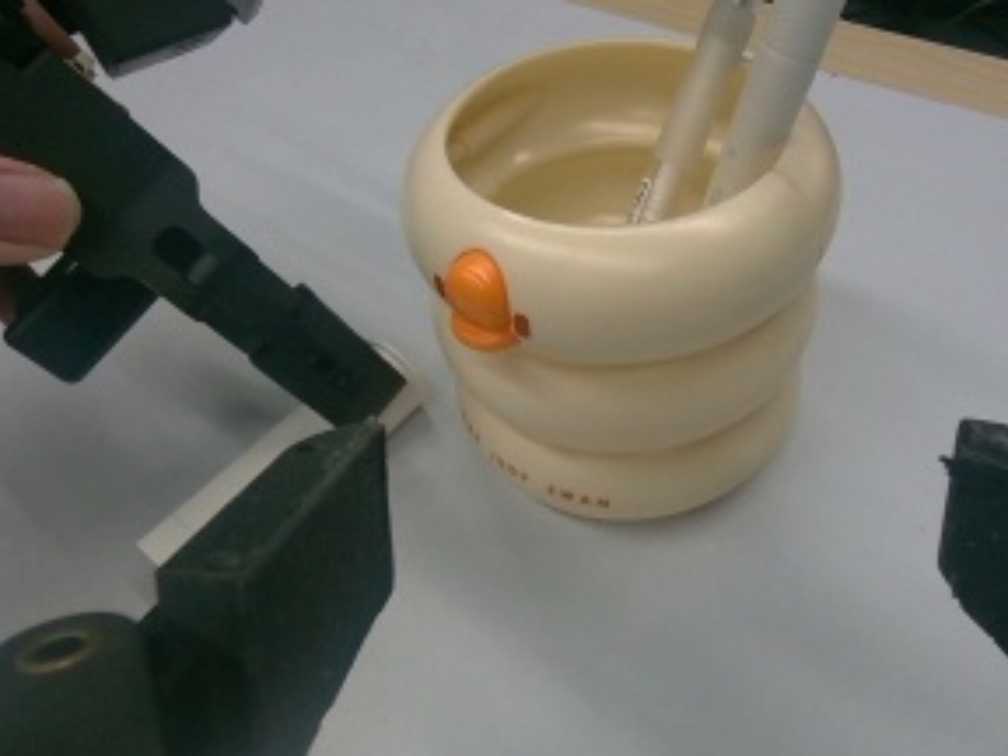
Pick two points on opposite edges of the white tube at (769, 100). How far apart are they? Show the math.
True size ≈ 1.1 cm
Opposite edges: (744, 90), (796, 111)
Size in pixels = √((796 - 744)² + (111 - 90)²) = 56 px
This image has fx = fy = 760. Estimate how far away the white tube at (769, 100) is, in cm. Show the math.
Depth = focal length × true size / size in pixels = 760 × 1.1 / 56 = 14.9 cm
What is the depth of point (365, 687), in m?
0.193
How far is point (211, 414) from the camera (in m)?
0.255
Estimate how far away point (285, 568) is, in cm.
7.0
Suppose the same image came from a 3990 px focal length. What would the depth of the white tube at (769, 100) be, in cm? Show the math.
Depth = focal length × true size / size in pixels = 3990 × 1.1 / 56 = 78.4 cm
